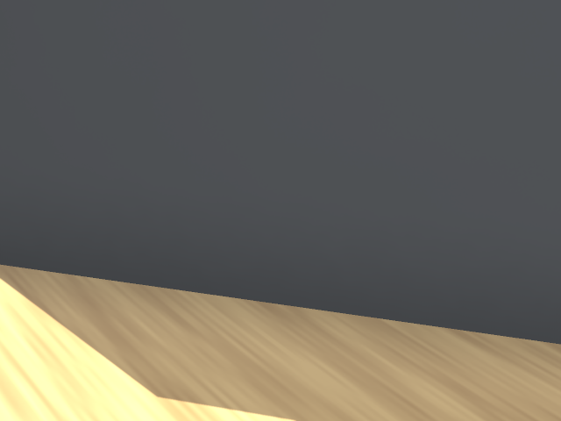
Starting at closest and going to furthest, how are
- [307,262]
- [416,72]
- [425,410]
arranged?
1. [425,410]
2. [416,72]
3. [307,262]

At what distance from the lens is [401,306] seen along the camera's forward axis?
0.361m

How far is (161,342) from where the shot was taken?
1.122ft

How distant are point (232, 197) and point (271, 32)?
0.189 ft

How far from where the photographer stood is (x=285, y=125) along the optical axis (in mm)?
355

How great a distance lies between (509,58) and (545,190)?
42mm

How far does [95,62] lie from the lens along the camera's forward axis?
368 millimetres

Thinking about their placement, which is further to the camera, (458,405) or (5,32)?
(5,32)

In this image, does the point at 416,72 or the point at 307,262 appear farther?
the point at 307,262

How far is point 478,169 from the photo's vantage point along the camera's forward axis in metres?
0.340

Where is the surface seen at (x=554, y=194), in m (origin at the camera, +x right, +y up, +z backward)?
(0.084, 0.005, -0.336)

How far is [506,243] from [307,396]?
0.083 m

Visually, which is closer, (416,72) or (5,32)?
(416,72)

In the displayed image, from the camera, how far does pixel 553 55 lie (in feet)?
1.062

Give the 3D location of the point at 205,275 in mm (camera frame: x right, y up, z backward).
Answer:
(-26, -23, -379)

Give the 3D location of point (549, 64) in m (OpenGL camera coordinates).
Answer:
(0.080, 0.043, -0.325)

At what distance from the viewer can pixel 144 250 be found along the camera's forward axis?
38.3 centimetres

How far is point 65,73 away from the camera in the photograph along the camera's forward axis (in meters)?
0.372

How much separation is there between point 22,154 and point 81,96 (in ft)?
0.108

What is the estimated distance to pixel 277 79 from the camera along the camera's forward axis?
35.1 centimetres

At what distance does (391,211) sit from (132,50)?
100 millimetres

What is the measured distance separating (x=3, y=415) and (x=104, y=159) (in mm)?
111

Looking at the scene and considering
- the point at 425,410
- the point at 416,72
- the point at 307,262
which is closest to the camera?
the point at 425,410
